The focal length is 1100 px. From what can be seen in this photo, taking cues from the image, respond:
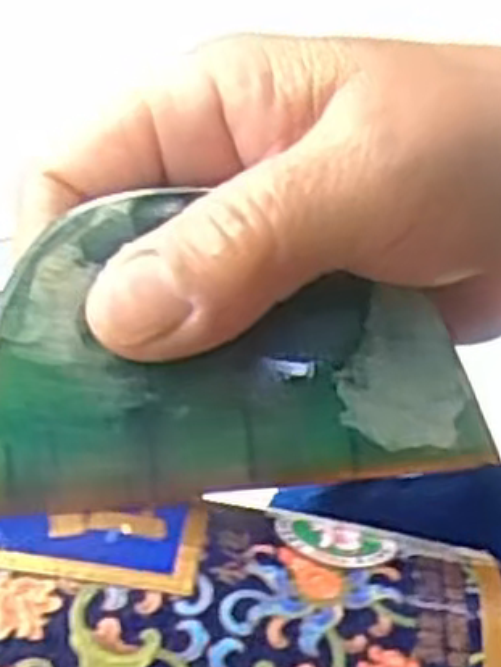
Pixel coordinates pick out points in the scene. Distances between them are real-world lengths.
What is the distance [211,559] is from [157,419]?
0.03m

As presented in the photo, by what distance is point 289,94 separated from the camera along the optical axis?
0.21 m

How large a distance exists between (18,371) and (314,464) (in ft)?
0.18

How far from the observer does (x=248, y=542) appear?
185 millimetres

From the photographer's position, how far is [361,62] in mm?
204

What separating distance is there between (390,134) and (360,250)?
21 millimetres

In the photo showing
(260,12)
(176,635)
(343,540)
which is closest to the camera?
(176,635)

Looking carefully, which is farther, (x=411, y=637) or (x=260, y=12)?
(x=260, y=12)

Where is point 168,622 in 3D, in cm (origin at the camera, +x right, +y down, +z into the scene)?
(-1.3, 4.5, 16.9)

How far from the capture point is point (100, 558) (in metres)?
0.18

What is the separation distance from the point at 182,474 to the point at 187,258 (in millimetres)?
37

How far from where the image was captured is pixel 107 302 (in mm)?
190

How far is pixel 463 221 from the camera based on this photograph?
0.20 m

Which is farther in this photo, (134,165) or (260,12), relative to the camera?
(260,12)

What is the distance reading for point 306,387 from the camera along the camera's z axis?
20.4 centimetres

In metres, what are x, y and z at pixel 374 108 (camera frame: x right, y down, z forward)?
(0.022, -0.039, 0.197)

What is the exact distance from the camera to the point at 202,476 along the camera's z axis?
19.4 centimetres

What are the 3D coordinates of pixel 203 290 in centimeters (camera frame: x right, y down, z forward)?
(-0.8, -0.7, 18.9)

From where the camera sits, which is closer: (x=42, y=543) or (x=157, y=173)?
(x=42, y=543)

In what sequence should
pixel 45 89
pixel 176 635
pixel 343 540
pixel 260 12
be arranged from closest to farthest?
pixel 176 635, pixel 343 540, pixel 260 12, pixel 45 89

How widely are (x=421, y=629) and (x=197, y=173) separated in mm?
96

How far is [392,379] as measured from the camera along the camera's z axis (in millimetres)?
211
